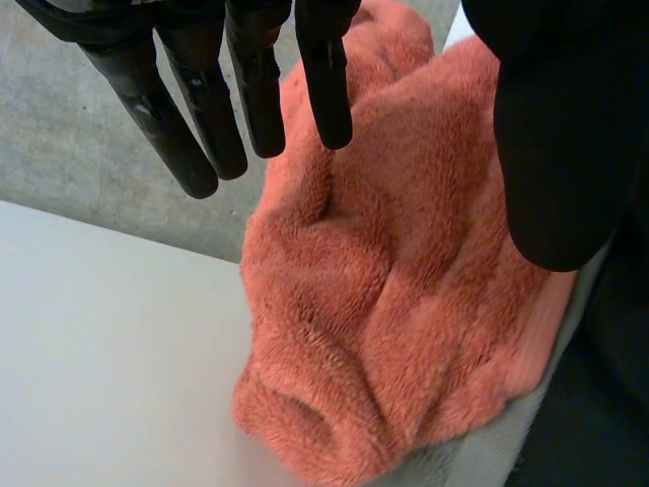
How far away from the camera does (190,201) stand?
0.46 meters

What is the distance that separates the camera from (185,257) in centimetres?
44.4

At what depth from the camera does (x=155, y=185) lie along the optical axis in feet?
1.45

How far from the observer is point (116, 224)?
44.2 cm

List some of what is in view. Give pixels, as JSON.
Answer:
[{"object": "orange towel", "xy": [385, 305]}]

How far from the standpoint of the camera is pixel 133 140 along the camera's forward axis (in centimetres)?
42.4

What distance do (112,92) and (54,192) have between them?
122mm

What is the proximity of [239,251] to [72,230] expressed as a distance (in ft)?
0.58

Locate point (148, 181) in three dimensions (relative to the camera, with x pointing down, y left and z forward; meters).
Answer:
(-0.073, 0.195, 0.438)

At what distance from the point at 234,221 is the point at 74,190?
172 mm

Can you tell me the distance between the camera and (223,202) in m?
0.46

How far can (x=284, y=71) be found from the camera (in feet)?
1.44

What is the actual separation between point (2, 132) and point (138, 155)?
126 millimetres

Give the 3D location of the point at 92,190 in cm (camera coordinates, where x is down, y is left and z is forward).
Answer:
(-6.1, 25.2, 42.8)

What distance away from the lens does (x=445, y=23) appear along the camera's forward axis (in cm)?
45.4
